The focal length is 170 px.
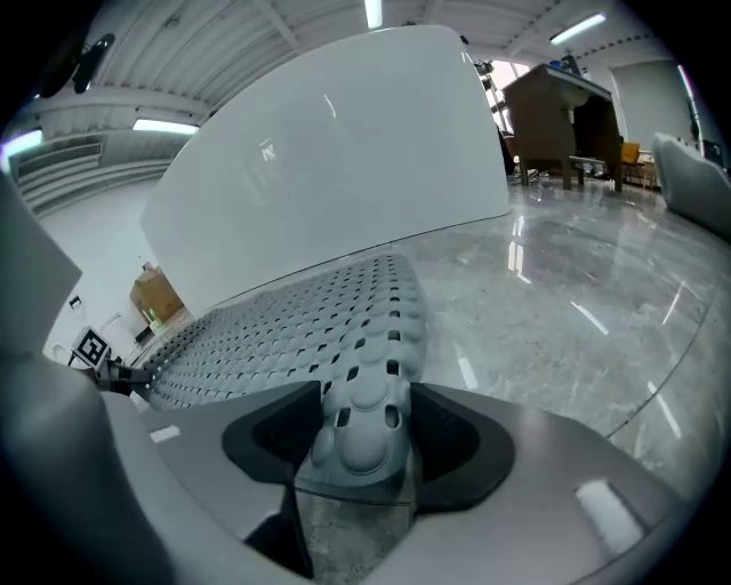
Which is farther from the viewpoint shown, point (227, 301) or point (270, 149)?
point (227, 301)

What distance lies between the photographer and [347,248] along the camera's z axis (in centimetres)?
43.9

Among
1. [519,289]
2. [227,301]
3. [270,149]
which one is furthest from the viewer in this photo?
[227,301]

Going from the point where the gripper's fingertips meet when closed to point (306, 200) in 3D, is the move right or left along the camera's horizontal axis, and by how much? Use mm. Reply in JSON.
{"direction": "left", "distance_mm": 142}

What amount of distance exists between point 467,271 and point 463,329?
0.330 feet

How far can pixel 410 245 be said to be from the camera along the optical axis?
351mm

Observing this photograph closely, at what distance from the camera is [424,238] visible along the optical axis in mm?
366

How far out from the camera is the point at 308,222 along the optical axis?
40.9 centimetres

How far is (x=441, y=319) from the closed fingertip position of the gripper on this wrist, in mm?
89

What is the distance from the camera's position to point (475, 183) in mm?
330

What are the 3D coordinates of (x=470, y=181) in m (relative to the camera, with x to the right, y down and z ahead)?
(0.243, -0.272, 0.330)

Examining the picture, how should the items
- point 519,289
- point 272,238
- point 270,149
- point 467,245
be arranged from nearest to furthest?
point 519,289 < point 467,245 < point 270,149 < point 272,238

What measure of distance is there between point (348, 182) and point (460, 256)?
298 mm

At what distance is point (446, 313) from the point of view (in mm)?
150

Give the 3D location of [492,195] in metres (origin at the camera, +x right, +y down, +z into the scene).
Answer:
(0.312, -0.248, 0.339)

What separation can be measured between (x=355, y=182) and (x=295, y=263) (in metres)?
0.272

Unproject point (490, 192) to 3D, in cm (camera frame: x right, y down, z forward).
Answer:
(30.4, -25.5, 33.6)

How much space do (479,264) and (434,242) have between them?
13.5 cm

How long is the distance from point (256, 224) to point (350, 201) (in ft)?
0.891

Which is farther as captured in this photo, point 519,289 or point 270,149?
point 270,149

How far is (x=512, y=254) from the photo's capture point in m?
0.195

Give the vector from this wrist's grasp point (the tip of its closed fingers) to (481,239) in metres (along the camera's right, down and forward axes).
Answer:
(0.210, -0.154, 0.161)

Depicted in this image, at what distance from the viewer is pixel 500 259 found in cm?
19.3

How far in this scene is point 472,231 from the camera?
315 millimetres

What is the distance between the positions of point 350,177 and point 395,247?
0.194 metres

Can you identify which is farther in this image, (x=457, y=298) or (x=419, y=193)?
(x=419, y=193)
